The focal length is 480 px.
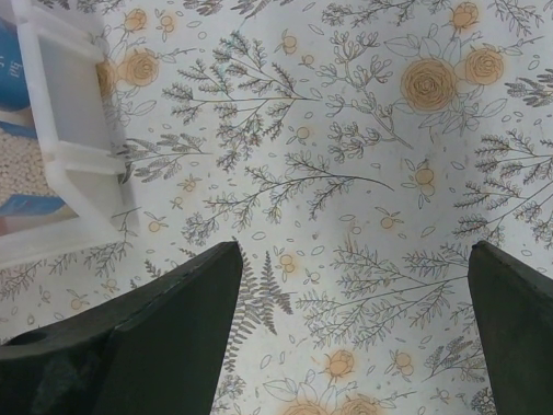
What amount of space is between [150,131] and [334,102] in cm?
14.5

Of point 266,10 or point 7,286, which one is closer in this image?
point 266,10

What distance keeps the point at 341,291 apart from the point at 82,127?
215 millimetres

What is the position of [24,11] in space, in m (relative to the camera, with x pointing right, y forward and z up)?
(-0.155, 0.320, 0.123)

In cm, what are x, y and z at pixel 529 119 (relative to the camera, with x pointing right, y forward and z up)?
(17.6, 30.5, 6.1)

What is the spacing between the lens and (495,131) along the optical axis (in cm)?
31.1

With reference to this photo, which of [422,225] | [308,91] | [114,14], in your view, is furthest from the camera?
[114,14]

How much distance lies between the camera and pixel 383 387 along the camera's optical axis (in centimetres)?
33.2

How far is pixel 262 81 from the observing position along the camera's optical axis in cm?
36.0

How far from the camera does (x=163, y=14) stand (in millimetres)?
383

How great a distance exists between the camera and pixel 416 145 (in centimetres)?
32.7

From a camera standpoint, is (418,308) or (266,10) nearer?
(418,308)

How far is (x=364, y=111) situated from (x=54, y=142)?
0.202 metres

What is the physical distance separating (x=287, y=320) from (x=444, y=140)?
0.173 metres

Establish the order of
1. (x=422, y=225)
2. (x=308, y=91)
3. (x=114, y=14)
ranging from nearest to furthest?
1. (x=422, y=225)
2. (x=308, y=91)
3. (x=114, y=14)

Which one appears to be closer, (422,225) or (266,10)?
(422,225)

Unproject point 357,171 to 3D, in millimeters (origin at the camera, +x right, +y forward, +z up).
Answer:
(59, 339, 26)

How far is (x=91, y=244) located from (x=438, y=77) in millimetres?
273

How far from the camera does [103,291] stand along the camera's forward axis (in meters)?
0.394

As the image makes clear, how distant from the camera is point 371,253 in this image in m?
0.336

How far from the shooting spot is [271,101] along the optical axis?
0.358 meters

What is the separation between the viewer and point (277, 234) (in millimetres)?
355

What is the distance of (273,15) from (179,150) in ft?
0.410
